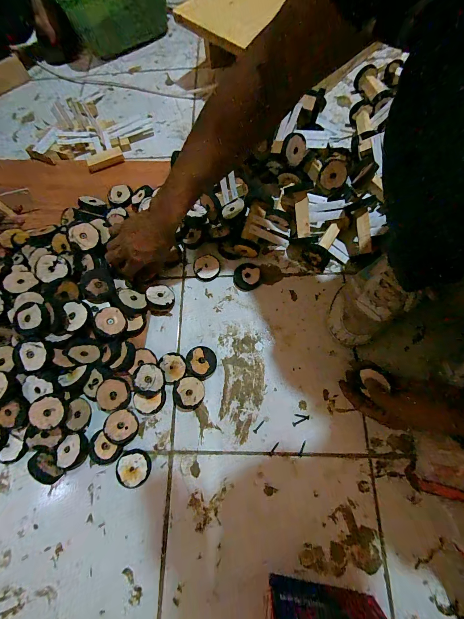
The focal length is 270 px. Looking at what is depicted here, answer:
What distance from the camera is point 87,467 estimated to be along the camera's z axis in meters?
0.423

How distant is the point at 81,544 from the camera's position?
15.33 inches

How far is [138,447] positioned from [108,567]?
6.01 inches

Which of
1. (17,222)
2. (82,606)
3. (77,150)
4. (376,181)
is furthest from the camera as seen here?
(77,150)

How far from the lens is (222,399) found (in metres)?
0.445

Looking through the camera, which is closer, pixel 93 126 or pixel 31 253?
pixel 31 253

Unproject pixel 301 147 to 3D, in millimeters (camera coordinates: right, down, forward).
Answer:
(120, -277, 467)

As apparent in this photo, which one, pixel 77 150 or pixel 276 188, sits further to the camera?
pixel 77 150

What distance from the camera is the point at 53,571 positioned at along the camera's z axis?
0.377m

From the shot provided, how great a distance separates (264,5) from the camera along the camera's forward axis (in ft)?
1.900

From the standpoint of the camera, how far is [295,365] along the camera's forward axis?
458 millimetres

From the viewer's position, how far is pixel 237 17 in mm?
573

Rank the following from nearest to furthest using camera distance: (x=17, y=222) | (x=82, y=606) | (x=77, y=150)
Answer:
(x=82, y=606)
(x=17, y=222)
(x=77, y=150)

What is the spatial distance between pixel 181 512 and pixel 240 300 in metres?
0.342

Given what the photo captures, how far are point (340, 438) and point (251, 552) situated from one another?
199 millimetres

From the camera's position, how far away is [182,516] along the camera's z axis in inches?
15.63

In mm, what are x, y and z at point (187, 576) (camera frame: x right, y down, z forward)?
(-60, 361, 370)

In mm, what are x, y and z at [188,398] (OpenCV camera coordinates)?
(-69, 141, 433)

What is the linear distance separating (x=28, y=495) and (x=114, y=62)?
1.002 m

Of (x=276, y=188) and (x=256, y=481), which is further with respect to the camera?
(x=276, y=188)

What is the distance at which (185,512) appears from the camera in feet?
1.307

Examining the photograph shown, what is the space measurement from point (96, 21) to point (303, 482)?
109.7cm

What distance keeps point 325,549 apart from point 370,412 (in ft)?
0.657
